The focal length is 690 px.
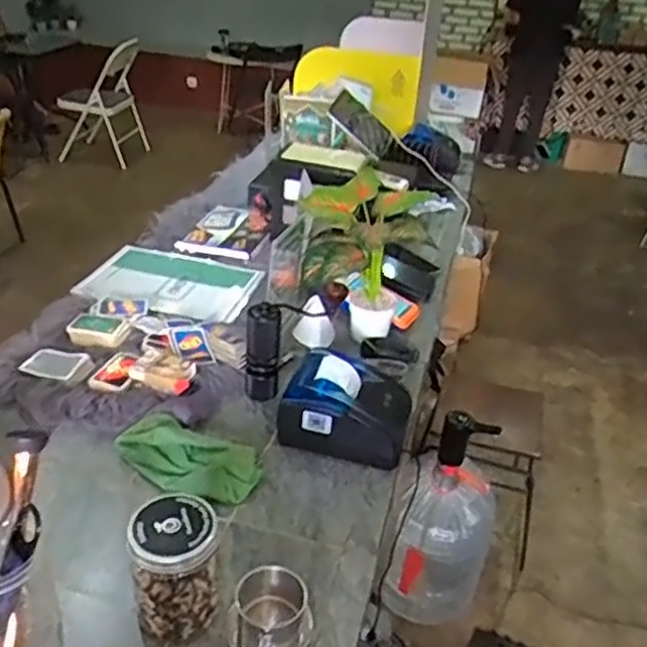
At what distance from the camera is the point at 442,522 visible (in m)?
1.696

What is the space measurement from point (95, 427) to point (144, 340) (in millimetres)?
205

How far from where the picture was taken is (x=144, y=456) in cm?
95.0

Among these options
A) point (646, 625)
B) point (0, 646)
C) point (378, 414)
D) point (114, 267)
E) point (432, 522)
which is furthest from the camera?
point (646, 625)

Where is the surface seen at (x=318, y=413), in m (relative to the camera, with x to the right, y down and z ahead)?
(-0.006, 0.126, 0.964)

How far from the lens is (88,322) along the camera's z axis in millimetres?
1213

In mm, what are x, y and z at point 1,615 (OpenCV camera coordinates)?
(-325, 295, 694)

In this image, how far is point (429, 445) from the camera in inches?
82.16

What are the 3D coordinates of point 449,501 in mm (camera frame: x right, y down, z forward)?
(320, 450, 1741)

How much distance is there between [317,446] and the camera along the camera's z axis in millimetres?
1004

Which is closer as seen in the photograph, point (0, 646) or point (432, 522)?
point (0, 646)

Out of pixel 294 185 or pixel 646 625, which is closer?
pixel 294 185

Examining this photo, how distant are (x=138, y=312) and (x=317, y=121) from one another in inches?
37.60

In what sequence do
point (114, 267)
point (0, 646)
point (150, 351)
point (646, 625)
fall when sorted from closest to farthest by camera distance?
point (0, 646)
point (150, 351)
point (114, 267)
point (646, 625)

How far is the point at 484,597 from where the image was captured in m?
1.956

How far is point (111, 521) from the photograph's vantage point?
33.08 inches

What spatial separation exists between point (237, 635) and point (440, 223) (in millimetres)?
1372

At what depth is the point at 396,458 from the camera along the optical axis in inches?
38.63

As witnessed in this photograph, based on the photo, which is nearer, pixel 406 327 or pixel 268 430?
pixel 268 430

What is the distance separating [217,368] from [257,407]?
96mm

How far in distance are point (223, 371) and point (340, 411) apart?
25.1cm

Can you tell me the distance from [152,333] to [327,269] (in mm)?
320

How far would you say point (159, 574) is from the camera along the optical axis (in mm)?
687
